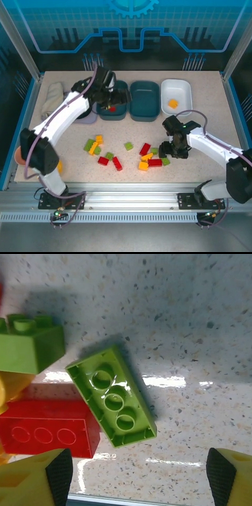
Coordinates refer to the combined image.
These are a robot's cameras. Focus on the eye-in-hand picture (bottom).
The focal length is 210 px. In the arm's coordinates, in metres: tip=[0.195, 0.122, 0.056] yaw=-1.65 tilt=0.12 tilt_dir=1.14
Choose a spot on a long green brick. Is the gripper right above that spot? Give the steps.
Long green brick: at (112, 395)
Where the gripper would land: (145, 411)
Error right in the image ≈ -0.021 m
Error up in the image ≈ 0.009 m
Image right, in the arm's axes = (cos(yaw), sin(yaw)) = (cos(-1.65), sin(-1.65)) = (-0.079, -0.997)
Image up, in the arm's axes = (-sin(yaw), cos(yaw)) = (0.997, -0.079)
Move = error right × image right + error up × image up = -0.021 × (-0.079, -0.997) + 0.009 × (0.997, -0.079) = (0.011, 0.020) m
Target = tip + move = (0.195, 0.122) + (0.011, 0.020) = (0.206, 0.142) m
Distance to move = √(0.011² + 0.020²) = 0.023 m
Lined up (within 0.02 m)? 0.023 ≥ 0.02, so no
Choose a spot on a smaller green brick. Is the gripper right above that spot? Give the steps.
Smaller green brick: at (20, 351)
Where the gripper would land: (145, 411)
Error right in the image ≈ -0.058 m
Error up in the image ≈ 0.045 m
Image right, in the arm's axes = (cos(yaw), sin(yaw)) = (cos(-1.65), sin(-1.65)) = (-0.079, -0.997)
Image up, in the arm's axes = (-sin(yaw), cos(yaw)) = (0.997, -0.079)
Move = error right × image right + error up × image up = -0.058 × (-0.079, -0.997) + 0.045 × (0.997, -0.079) = (0.049, 0.054) m
Target = tip + move = (0.195, 0.122) + (0.049, 0.054) = (0.244, 0.176) m
Distance to move = √(0.049² + 0.054²) = 0.073 m
Lined up (within 0.02 m)? 0.073 ≥ 0.02, so no
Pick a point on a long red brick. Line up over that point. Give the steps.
Long red brick: at (43, 435)
Where the gripper would land: (145, 411)
Error right in the image ≈ -0.064 m
Error up in the image ≈ -0.013 m
Image right, in the arm's axes = (cos(yaw), sin(yaw)) = (cos(-1.65), sin(-1.65)) = (-0.079, -0.997)
Image up, in the arm's axes = (-sin(yaw), cos(yaw)) = (0.997, -0.079)
Move = error right × image right + error up × image up = -0.064 × (-0.079, -0.997) + (-0.013) × (0.997, -0.079) = (-0.008, 0.065) m
Target = tip + move = (0.195, 0.122) + (-0.008, 0.065) = (0.187, 0.187) m
Distance to move = √((-0.008)² + 0.065²) = 0.065 m
Already lined up (within 0.02 m)? 0.065 ≥ 0.02, so no
